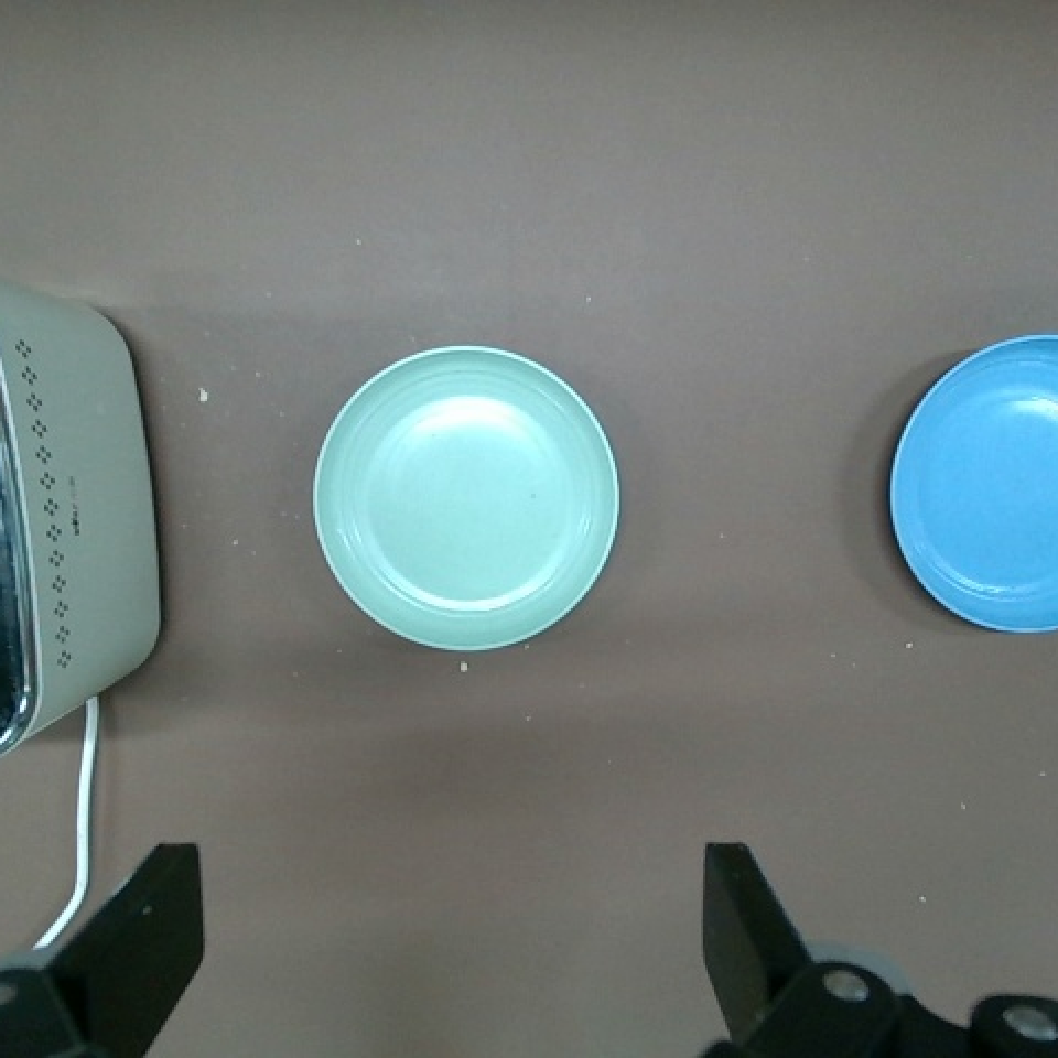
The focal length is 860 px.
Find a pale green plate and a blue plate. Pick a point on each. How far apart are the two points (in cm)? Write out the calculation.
Pale green plate: pixel (466, 497), depth ≈ 57.1 cm
Blue plate: pixel (1039, 481), depth ≈ 57.1 cm
Gap across the image ≈ 38.6 cm
Depth gap = 57.1 - 57.1 = 0.0 cm
Straight-line distance = √(gap across the image² + depth gap²) = √(38.6² + 0.0²) = 38.6 cm
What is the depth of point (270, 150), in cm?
54.7
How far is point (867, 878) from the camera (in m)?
0.616
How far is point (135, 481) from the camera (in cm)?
53.6
